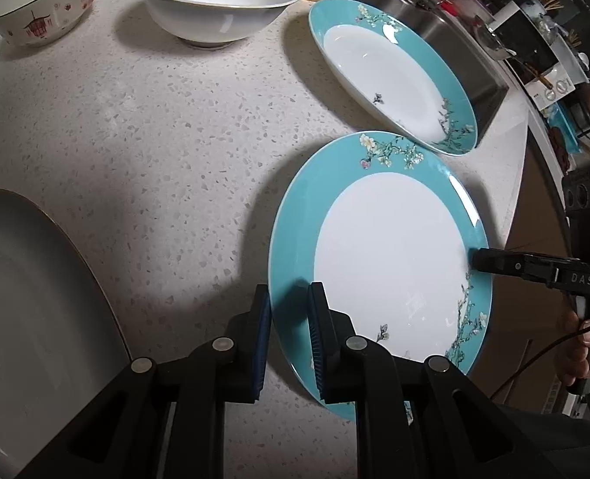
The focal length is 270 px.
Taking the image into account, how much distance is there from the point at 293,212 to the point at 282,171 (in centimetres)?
3.2

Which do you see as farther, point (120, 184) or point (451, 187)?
point (451, 187)

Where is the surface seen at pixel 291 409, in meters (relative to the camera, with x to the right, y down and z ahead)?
(-0.002, 0.091, 0.122)

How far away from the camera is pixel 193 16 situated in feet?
0.313

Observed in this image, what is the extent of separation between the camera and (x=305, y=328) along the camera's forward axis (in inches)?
4.81

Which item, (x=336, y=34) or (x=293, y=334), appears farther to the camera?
(x=336, y=34)

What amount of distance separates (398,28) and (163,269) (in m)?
0.315

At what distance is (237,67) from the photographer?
0.502 ft

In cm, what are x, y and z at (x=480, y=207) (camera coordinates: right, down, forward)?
(19.1, -3.0, 22.7)

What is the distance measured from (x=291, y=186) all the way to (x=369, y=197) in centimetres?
5.4

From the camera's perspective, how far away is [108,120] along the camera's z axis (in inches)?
4.52

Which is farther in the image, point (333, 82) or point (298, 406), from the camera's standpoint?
point (333, 82)

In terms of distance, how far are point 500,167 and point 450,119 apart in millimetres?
141

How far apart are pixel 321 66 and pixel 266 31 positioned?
2.24 inches

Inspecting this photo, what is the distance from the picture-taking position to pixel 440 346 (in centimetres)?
15.9

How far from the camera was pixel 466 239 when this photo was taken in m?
0.186

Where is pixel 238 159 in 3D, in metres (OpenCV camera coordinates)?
(-0.031, -0.044, 0.140)

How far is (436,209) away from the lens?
18.0 cm

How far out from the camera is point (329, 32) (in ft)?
0.607

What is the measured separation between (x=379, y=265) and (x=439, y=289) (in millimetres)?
60

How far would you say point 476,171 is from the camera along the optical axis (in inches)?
9.47
